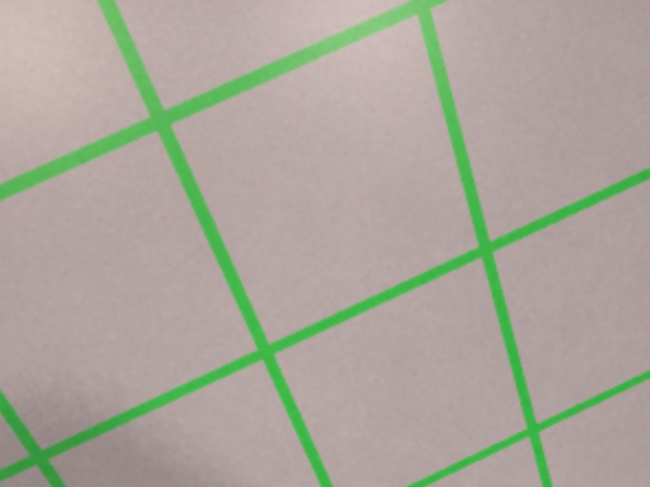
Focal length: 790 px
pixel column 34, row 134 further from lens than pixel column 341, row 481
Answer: nope
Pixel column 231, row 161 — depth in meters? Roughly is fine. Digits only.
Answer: 0.16
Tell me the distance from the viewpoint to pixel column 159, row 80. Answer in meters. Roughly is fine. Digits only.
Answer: 0.15
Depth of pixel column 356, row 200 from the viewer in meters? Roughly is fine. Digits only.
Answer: 0.17
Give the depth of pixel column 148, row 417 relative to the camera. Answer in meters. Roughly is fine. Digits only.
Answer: 0.18
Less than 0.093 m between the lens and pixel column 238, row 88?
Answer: nope
